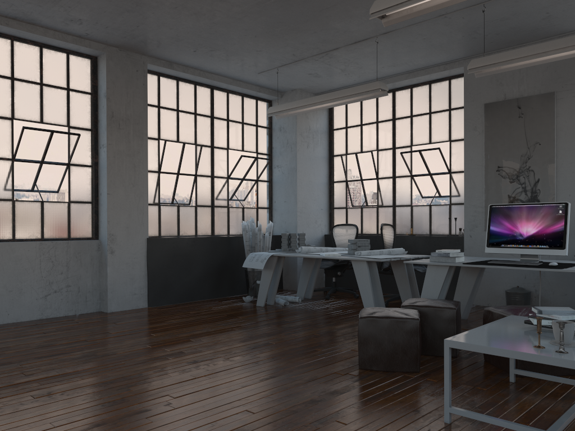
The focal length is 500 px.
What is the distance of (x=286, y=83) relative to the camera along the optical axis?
303 inches

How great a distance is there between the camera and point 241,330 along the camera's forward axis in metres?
5.02

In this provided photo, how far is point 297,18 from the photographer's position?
209 inches

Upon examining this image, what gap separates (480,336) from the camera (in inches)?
106

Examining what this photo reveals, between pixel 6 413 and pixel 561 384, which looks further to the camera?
pixel 561 384

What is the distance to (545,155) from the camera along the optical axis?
19.5 ft

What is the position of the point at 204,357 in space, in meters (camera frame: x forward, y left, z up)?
(3.98, 0.67, -1.03)

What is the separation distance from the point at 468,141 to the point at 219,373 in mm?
4733

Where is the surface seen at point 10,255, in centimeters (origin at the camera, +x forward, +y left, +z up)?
(545, 303, -28)

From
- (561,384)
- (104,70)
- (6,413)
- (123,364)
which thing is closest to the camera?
(6,413)

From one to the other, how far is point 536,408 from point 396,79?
18.2 feet

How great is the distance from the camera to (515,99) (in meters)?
6.17

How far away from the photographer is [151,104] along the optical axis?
679 cm

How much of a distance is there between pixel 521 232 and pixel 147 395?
353cm

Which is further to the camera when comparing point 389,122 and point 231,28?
point 389,122

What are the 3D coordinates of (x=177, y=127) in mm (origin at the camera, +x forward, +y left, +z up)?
(7080, 1561, 1455)

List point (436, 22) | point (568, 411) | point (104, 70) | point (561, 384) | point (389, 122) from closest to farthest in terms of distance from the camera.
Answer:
point (568, 411)
point (561, 384)
point (436, 22)
point (104, 70)
point (389, 122)

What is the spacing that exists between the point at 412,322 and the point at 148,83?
5003mm

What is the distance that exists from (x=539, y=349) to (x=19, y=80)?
5732 mm

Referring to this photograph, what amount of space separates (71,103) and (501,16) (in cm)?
499

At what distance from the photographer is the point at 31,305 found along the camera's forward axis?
5.61 metres

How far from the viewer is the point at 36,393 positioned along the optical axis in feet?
10.4

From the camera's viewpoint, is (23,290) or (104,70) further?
(104,70)
